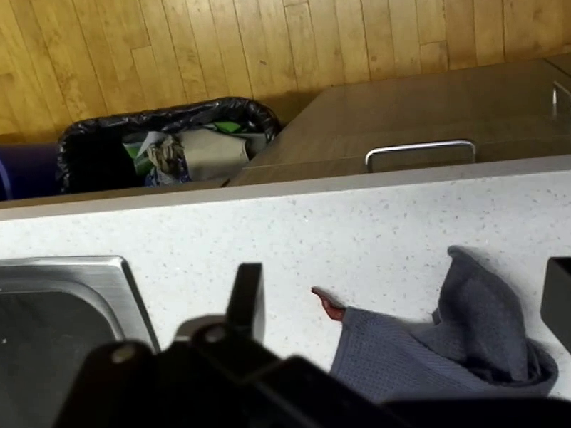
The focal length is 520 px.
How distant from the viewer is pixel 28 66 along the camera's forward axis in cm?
143.7

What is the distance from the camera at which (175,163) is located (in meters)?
0.93

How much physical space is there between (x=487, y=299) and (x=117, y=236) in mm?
312

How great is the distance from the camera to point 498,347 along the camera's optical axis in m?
0.37

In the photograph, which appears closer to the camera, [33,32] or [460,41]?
[460,41]

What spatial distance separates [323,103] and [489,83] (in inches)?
12.00

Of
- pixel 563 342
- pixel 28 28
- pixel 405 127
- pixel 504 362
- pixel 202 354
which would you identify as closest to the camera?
pixel 202 354

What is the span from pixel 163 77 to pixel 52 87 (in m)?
0.33

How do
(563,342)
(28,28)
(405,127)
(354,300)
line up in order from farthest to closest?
(28,28), (405,127), (354,300), (563,342)

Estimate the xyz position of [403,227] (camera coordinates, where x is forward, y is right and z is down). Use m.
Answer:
(0.394, 0.090, 0.010)

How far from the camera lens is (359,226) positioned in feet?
1.32

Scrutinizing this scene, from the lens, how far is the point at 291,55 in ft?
4.09

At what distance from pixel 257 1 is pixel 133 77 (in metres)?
0.39

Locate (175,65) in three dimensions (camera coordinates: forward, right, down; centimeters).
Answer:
(132.8, -27.2, -37.1)

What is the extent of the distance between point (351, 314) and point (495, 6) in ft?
3.10

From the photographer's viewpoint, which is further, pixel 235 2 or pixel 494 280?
pixel 235 2

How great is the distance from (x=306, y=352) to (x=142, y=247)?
0.17 meters

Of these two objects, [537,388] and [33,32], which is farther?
[33,32]

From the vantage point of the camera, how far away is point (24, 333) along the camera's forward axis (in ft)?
1.79

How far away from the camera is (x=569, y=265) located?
0.15 meters

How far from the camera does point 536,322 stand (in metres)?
0.39

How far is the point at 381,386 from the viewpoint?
0.43m

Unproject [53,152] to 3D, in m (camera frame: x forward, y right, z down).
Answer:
(1.038, -0.449, -0.118)
